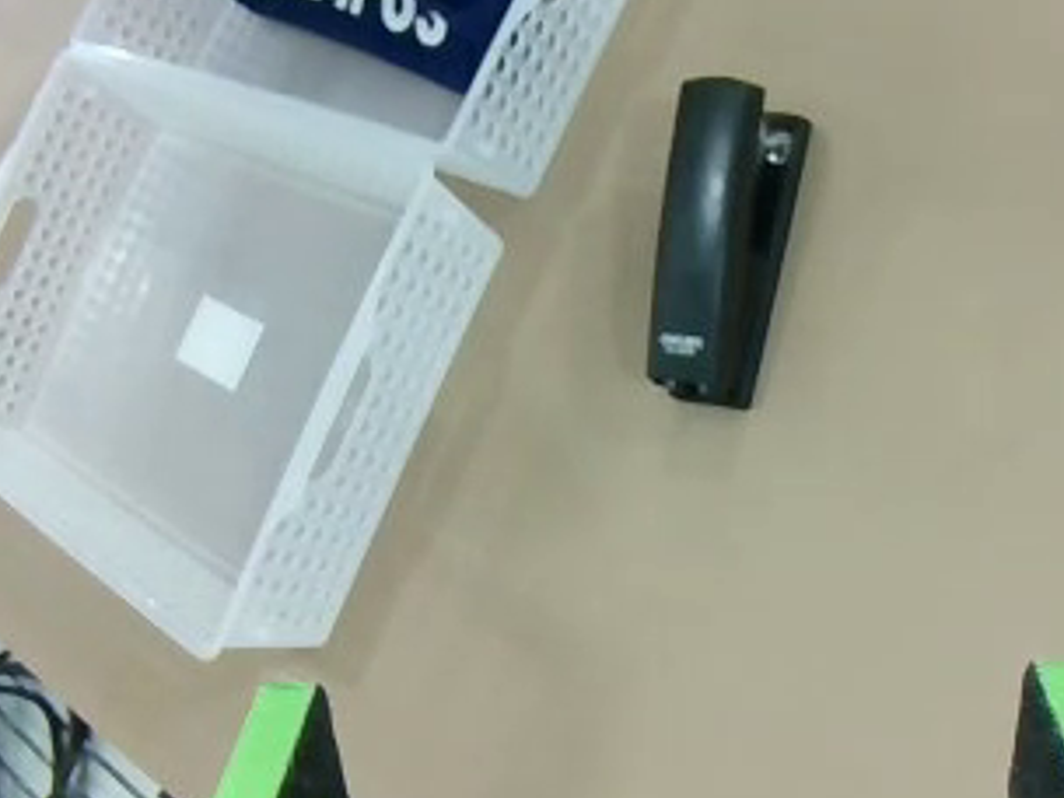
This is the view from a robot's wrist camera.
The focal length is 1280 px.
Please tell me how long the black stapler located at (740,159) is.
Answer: ~4.6 inches
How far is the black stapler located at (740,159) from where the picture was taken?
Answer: ~17.7 inches
